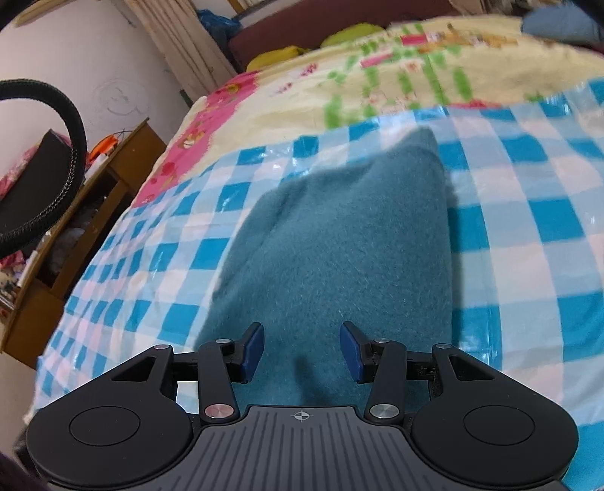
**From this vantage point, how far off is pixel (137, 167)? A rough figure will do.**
120 centimeters

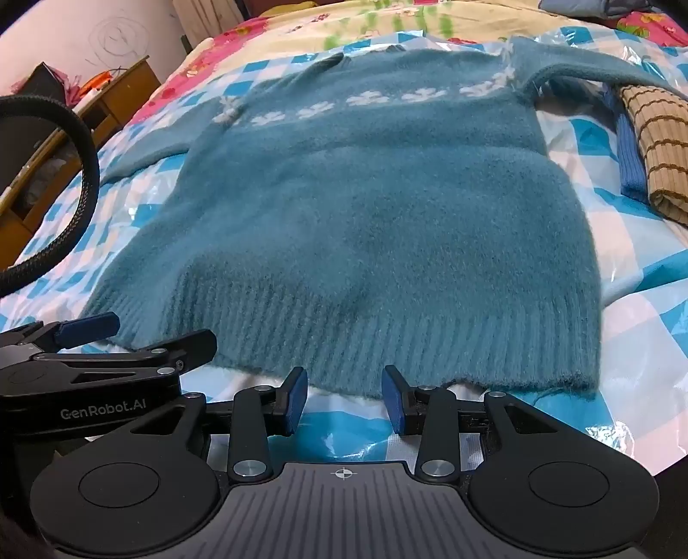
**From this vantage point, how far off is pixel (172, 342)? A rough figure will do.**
14 centimeters

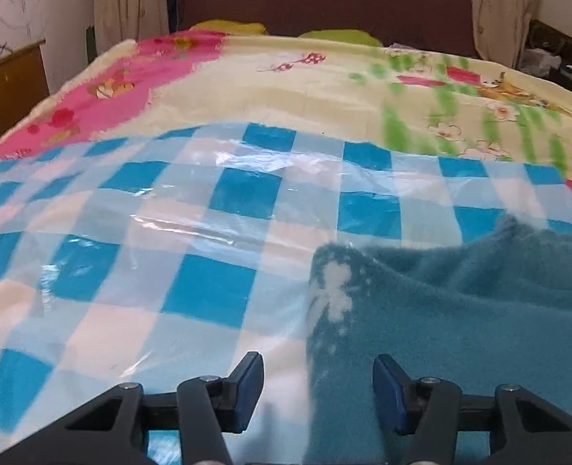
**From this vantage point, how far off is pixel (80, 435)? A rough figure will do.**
6 centimeters

